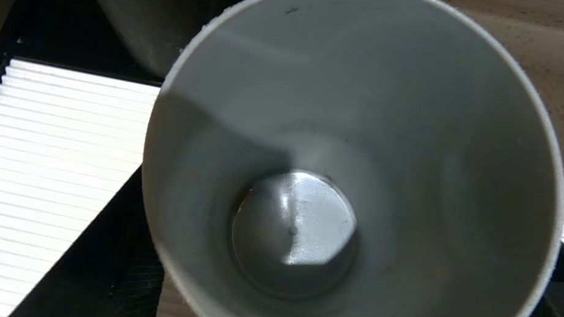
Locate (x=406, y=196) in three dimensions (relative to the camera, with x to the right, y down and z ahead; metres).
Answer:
(0.028, 0.009, 0.091)

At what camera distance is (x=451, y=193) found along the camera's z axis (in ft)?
0.245

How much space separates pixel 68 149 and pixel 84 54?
0.163 ft

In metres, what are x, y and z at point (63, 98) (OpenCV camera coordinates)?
(-0.104, -0.028, 0.189)

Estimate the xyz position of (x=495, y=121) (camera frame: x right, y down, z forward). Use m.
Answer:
(0.034, -0.006, 0.064)

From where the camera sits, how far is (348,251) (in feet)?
0.367

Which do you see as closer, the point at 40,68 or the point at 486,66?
the point at 486,66

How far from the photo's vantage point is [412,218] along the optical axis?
0.088 metres

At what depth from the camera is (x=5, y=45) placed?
0.646 ft

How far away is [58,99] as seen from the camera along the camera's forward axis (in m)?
0.189

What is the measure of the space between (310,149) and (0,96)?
16.4 centimetres

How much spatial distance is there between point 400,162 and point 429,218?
1.5 centimetres

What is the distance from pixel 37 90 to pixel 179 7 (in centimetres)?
9.1

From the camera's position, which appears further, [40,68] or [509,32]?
[509,32]

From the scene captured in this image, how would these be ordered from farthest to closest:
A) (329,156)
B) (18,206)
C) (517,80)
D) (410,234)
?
(18,206), (329,156), (410,234), (517,80)

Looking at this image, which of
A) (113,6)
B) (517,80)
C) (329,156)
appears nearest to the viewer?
(517,80)

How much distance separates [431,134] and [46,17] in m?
0.204

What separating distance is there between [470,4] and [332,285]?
226 millimetres

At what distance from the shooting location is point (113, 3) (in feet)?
0.486

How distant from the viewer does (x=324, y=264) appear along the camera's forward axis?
0.111 metres

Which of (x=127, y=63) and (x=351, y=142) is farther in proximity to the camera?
(x=127, y=63)

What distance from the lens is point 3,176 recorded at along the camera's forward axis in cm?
17.5

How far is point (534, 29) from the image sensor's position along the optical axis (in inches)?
10.07
